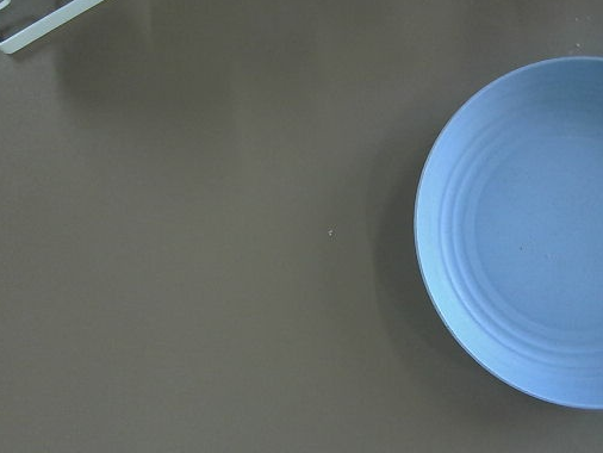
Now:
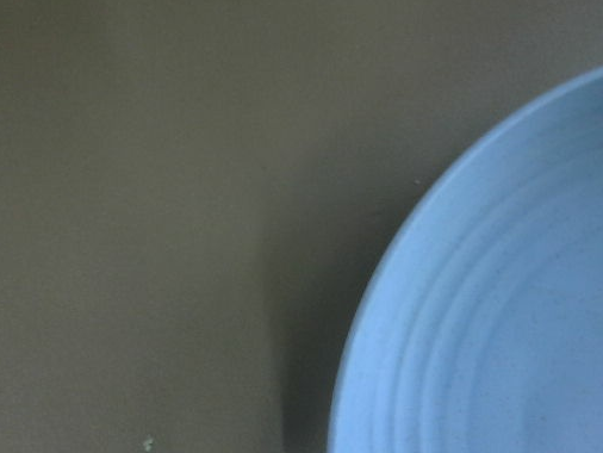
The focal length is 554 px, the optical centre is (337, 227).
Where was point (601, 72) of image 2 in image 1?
[524, 69]
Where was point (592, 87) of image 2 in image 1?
[521, 75]
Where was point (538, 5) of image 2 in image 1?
[502, 46]
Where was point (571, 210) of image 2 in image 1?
[519, 132]
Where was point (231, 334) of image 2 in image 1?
[368, 187]
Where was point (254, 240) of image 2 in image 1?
[377, 146]
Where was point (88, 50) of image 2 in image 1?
[308, 67]
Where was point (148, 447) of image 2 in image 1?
[331, 235]
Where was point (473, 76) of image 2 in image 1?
[474, 76]
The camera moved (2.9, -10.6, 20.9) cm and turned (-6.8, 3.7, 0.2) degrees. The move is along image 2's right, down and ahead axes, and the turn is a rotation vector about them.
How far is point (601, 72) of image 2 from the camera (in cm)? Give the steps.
Same point in image 1: (524, 69)
Lens distortion: small
Without the rotation = (524, 69) rotated by (6.8, -3.7, -0.2) degrees = (491, -2)
Shift in x = 491 - 601 = -110 px
Pixels from centre = 491 - 337 = 154 px
Depth = (focal length · move right - pixels from centre · move ahead) / shift = (554 · 2.9 - 154 · 20.9) / (-110) = (1606.6 - 3218.6) / (-110) = -1612 / (-110) = 14.7 cm
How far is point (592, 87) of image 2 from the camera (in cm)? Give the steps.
Same point in image 1: (521, 75)
Lens distortion: small
Without the rotation = (521, 75) rotated by (6.8, -3.7, -0.2) degrees = (488, 5)
Shift in x = 488 - 592 = -104 px
Pixels from centre = 488 - 337 = 151 px
Depth = (focal length · move right - pixels from centre · move ahead) / shift = (554 · 2.9 - 151 · 20.9) / (-104) = (1606.6 - 3155.9) / (-104) = -1549.3 / (-104) = 14.9 cm
